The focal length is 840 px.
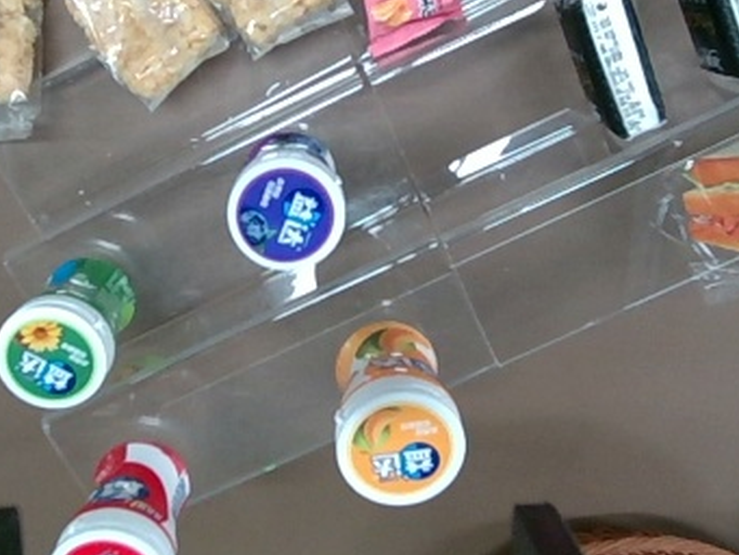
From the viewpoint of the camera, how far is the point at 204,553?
642mm

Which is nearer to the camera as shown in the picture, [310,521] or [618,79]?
[618,79]

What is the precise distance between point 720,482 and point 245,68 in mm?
462

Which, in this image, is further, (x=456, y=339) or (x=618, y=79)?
(x=456, y=339)

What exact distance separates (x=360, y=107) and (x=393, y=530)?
12.59 inches

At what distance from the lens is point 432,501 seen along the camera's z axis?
638 millimetres

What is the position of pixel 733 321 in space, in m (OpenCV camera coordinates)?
(0.257, 0.031, 0.605)

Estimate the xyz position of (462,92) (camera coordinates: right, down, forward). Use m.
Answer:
(0.060, -0.121, 0.541)

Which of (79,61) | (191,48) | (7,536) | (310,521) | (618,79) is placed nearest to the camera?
(7,536)

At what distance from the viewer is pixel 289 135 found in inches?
17.22

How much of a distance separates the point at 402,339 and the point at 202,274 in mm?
209

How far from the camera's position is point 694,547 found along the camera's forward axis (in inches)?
23.80

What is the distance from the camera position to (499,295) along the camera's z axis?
58.8 centimetres

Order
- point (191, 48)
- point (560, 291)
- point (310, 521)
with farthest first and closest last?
point (310, 521) > point (560, 291) > point (191, 48)

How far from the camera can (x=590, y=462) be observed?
0.635 metres

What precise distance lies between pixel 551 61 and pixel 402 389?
0.924 ft

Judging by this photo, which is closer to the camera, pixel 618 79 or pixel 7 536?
pixel 7 536

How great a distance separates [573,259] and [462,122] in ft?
0.406

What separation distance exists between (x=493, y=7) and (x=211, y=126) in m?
0.196

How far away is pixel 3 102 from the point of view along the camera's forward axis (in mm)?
474

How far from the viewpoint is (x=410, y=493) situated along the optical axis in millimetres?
367

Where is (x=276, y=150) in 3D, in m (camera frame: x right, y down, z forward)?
(-0.045, -0.061, 0.395)

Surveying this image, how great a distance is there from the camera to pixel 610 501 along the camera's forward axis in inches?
25.46
